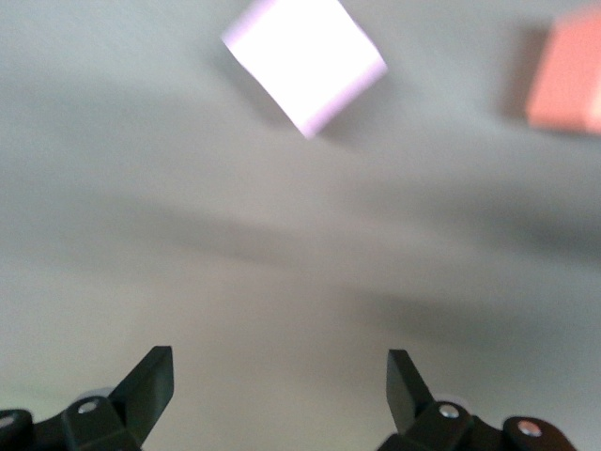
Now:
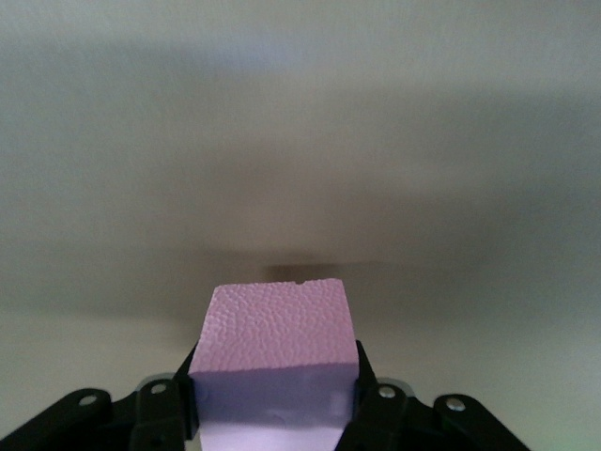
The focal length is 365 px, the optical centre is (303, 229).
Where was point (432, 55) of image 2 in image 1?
[511, 245]
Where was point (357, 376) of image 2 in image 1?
on the gripper
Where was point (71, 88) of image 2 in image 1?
[317, 231]
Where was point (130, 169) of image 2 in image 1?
[331, 275]
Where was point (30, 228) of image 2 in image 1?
[258, 298]
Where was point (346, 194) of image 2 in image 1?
[449, 307]
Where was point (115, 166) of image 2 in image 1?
[324, 272]
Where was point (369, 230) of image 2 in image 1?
[458, 330]
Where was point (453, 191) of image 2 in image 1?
[511, 315]
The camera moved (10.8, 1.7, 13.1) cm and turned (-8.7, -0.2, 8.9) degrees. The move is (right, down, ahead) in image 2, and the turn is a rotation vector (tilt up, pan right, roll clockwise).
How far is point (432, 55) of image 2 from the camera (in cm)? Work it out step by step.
In image 1: (511, 245)
Lens distortion: small
Without the rotation = (511, 245) rotated by (8.7, 0.2, -8.9) degrees = (511, 157)
Shift in y = 157 − 55 = 102 px
Pixels from centre = 157 − 229 = -72 px
Depth = (focal length × move down − pixels from centre × move ahead) / shift = (365 × 1.7 − (-72) × 13.1) / 102 = (620.5 − (-943.2)) / 102 = 1563.7 / 102 = 15.3 cm
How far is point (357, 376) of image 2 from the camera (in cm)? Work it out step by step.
In image 1: it moves with the camera, so can't triangulate
Depth ≈ 12.4 cm
